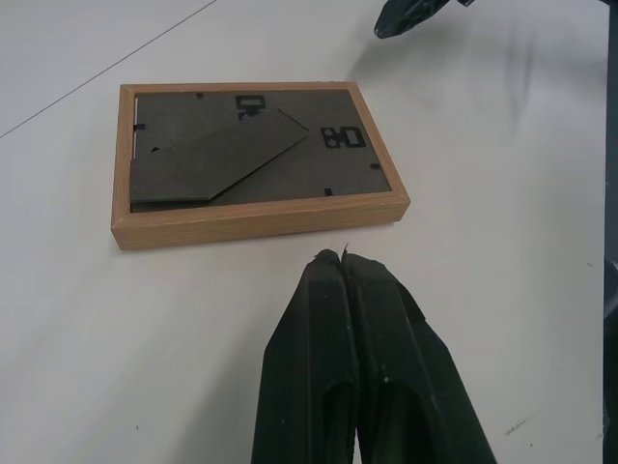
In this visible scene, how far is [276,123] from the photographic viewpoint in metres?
0.223

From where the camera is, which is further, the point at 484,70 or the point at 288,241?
the point at 484,70

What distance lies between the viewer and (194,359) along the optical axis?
0.165 meters

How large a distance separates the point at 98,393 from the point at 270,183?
0.398ft

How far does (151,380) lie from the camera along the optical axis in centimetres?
15.7

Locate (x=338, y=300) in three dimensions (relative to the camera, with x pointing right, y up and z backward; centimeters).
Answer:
(0.5, -1.2, -7.1)

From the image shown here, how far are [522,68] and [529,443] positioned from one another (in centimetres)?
32.6

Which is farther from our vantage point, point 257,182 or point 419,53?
point 419,53

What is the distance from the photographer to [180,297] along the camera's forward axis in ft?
0.588

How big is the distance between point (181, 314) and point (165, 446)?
0.054 m

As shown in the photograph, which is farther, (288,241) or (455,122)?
(455,122)

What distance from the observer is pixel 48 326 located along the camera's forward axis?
16.3 cm

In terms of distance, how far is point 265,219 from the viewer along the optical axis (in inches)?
7.49

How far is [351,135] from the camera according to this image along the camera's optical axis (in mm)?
232

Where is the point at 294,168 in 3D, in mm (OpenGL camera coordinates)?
(-8, 36, -207)

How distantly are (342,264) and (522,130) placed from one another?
292 millimetres

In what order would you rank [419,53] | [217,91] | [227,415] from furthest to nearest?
[419,53]
[217,91]
[227,415]

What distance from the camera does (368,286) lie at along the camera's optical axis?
0.074 metres

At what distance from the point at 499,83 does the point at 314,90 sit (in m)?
0.189

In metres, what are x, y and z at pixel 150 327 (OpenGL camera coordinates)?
(-0.071, -0.041, -0.169)

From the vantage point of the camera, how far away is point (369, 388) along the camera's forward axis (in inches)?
2.35

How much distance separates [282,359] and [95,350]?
13.3 centimetres

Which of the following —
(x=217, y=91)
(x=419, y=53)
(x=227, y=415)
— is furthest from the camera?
(x=419, y=53)
